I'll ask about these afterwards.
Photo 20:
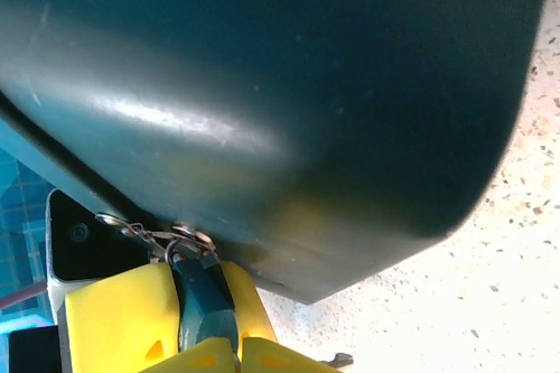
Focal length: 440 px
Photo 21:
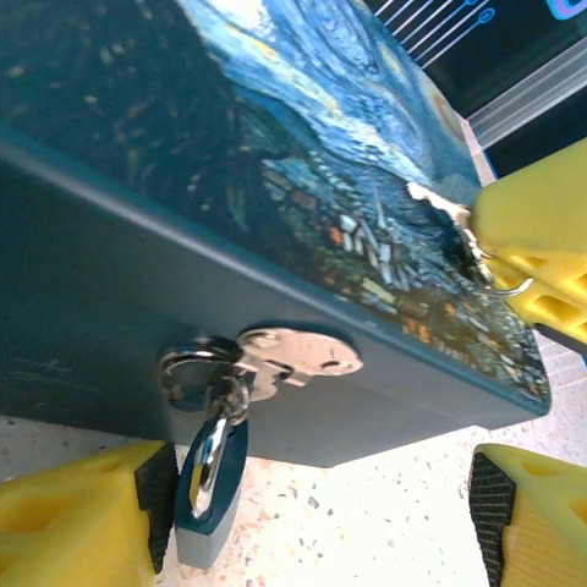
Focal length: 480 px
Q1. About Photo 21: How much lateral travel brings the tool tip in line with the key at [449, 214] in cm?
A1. Roughly 3.0 centimetres to the right.

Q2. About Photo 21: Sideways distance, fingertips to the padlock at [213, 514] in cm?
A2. Close to 1.9 centimetres to the left.

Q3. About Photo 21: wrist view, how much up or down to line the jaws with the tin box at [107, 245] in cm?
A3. Offset is 5.5 centimetres up.

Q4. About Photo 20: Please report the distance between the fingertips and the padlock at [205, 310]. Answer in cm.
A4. Close to 1.4 centimetres.

